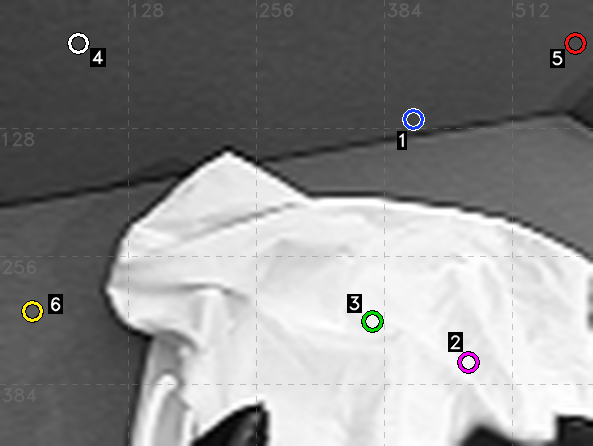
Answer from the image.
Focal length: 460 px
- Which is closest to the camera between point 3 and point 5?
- Point 3.
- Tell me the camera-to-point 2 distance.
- 448 mm.
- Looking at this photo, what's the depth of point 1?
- 619 mm.
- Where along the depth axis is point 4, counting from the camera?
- 376 mm.
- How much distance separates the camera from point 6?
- 411 mm.
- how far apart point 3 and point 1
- 307 mm.
